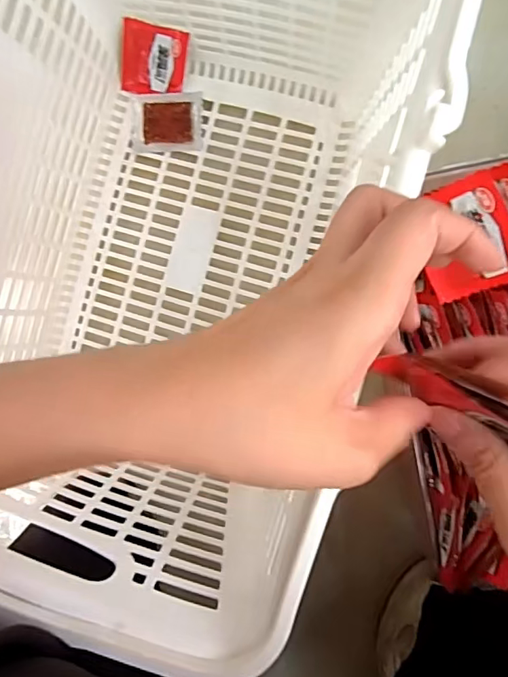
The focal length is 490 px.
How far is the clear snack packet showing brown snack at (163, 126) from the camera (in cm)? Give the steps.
Opposite edges: (133, 123), (201, 123)
Actual size ≈ 6.8 cm
Size in the image = 201 - 133 = 68 px
Distance = focal length · actual size / size in the image = 490 · 6.8 / 68 = 49.0 cm
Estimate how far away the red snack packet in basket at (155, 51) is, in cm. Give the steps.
Opposite edges: (137, 19), (137, 95)
Actual size ≈ 7.3 cm
Size in the image = 95 - 19 = 76 px
Distance = focal length · actual size / size in the image = 490 · 7.3 / 76 = 47.1 cm
